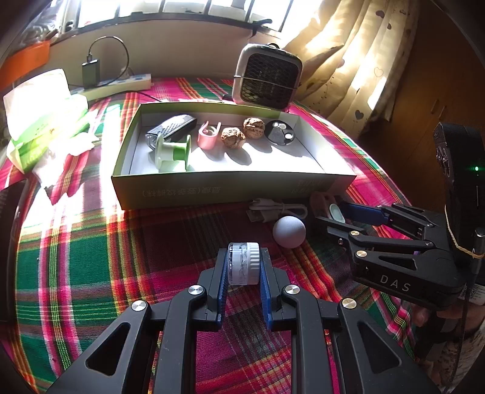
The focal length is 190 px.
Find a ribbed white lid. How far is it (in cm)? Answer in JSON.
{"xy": [253, 263], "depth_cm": 10.1}
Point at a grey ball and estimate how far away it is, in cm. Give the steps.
Location: (288, 232)
Edge pixels: (272, 232), (306, 232)
Size in the image = 306 - 272 = 34 px
Actual size ≈ 2.5 cm
Distance = focal length × actual size / size in the image = 190 × 2.5 / 34 = 14.0 cm
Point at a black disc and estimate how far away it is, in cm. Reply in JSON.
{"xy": [279, 134], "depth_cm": 24.3}
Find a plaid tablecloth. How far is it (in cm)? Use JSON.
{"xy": [106, 273], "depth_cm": 9.6}
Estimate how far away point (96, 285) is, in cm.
8.8
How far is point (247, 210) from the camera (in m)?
0.154
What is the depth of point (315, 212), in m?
0.171
